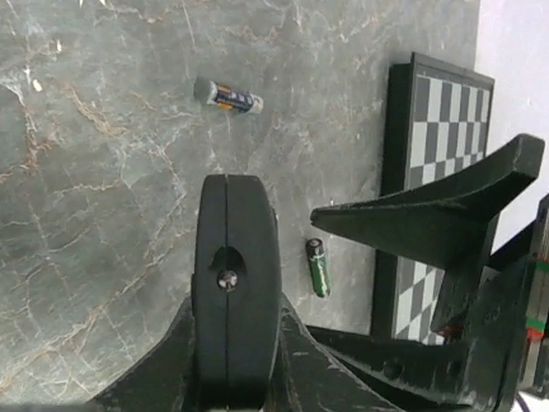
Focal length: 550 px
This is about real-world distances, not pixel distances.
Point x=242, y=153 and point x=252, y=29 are 6.0cm apart.
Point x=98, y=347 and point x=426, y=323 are 40.9cm apart.
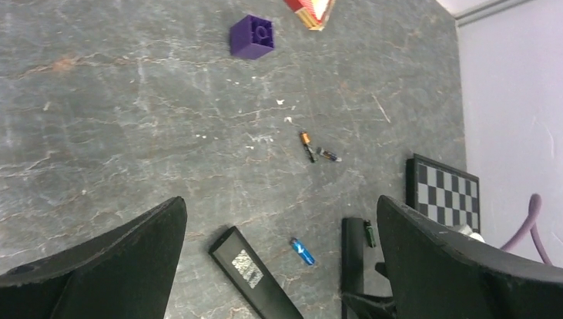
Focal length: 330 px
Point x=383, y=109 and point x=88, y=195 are 46.7cm apart.
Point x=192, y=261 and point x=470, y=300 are 28.8cm apart.
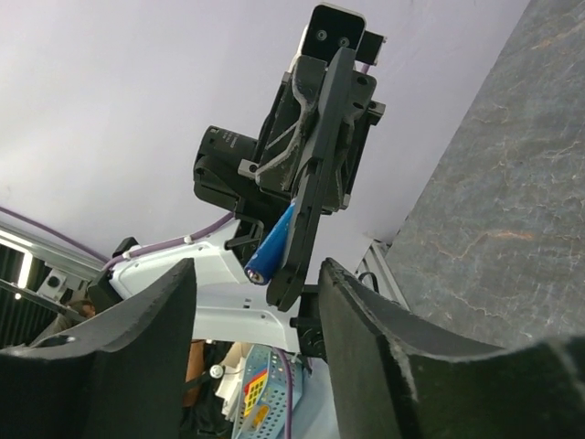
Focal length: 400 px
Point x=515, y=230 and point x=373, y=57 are 23.9cm apart.
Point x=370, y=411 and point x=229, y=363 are 143.3cm apart.
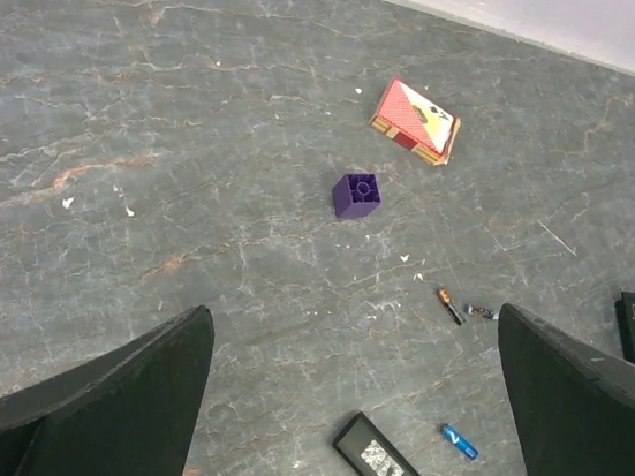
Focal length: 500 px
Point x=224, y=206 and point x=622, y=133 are 63.1cm apart.
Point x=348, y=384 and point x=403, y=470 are 8.9cm apart.
